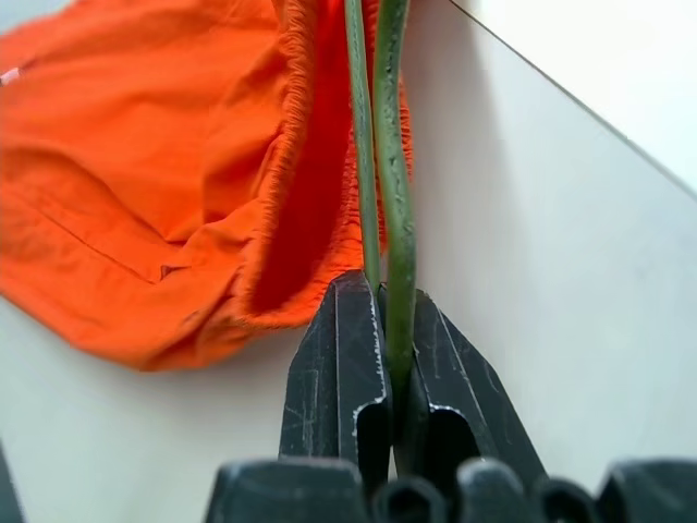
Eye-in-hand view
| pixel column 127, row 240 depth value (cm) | 21 |
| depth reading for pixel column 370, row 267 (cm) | 8 |
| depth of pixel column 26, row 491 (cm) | 18 |
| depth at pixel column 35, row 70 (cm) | 28 |
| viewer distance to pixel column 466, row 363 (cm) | 7 |
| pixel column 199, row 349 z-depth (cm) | 15 |
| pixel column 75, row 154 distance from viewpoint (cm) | 23 |
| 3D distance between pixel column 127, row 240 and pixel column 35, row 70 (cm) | 16 |
